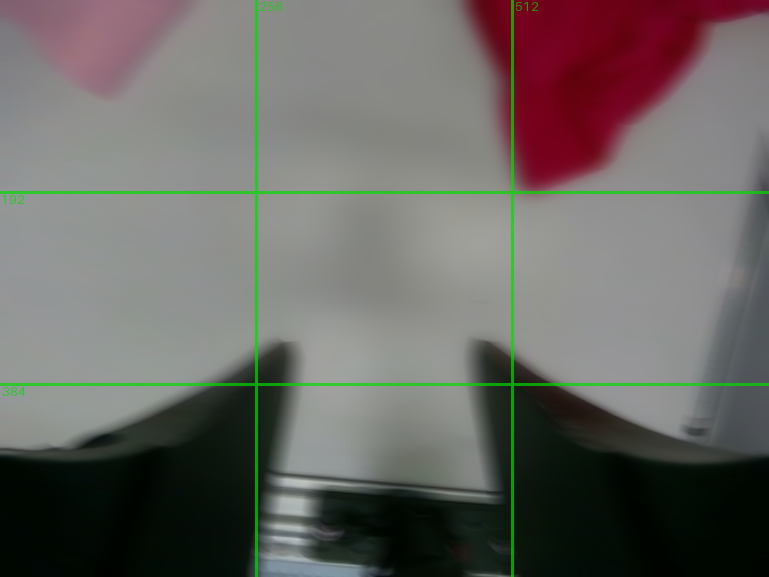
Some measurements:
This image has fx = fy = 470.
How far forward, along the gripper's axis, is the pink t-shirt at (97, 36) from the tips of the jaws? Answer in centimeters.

28

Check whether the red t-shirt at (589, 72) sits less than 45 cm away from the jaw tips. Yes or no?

yes

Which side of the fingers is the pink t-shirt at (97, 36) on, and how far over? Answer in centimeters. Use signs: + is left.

+21

